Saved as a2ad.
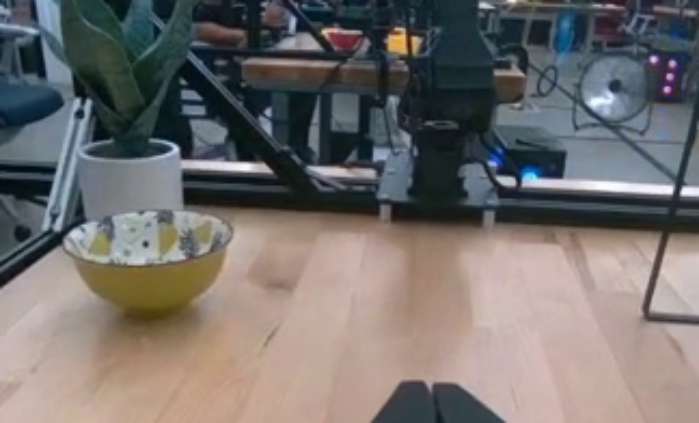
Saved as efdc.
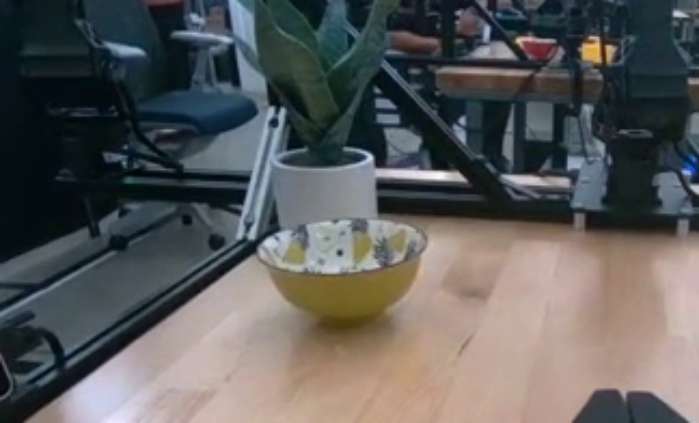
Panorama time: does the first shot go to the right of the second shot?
Yes
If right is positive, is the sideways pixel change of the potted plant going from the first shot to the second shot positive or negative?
Positive
